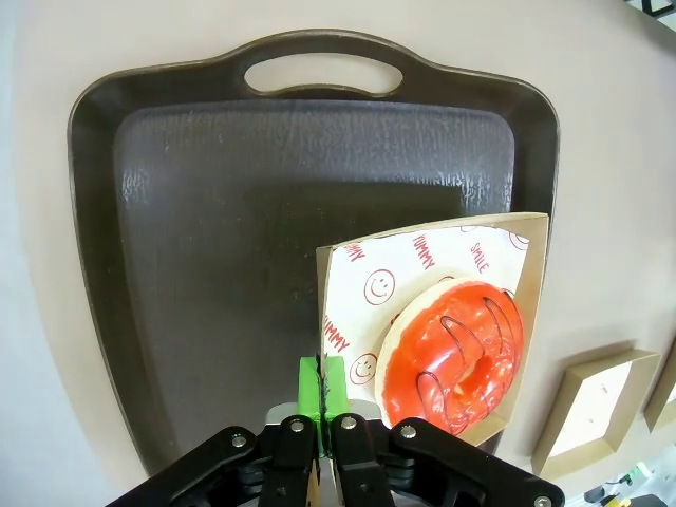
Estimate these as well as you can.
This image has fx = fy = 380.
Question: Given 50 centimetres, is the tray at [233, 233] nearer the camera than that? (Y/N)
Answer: Y.

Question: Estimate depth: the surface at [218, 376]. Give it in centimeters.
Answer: About 25.2 centimetres.

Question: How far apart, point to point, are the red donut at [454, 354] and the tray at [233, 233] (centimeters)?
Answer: About 14.1 centimetres.

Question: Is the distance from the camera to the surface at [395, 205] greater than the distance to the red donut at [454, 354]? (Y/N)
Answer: Y.

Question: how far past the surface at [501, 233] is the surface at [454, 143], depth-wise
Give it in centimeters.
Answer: About 4.4 centimetres.

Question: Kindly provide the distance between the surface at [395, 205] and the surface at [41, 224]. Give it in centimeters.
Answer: About 23.6 centimetres.

